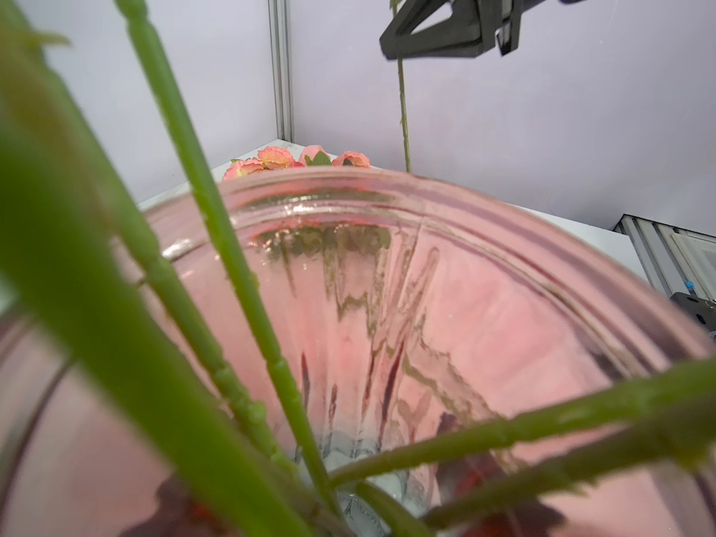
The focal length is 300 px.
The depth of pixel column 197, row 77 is four hundred ninety-three millimetres.
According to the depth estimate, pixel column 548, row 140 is five hundred forty-three millimetres from the camera.
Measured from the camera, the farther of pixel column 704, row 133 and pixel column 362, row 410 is pixel column 704, row 133.
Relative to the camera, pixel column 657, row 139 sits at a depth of four hundred ninety millimetres.
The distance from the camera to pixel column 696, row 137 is four hundred seventy-two millimetres.
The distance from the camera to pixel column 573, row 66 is four hundred eighty millimetres.
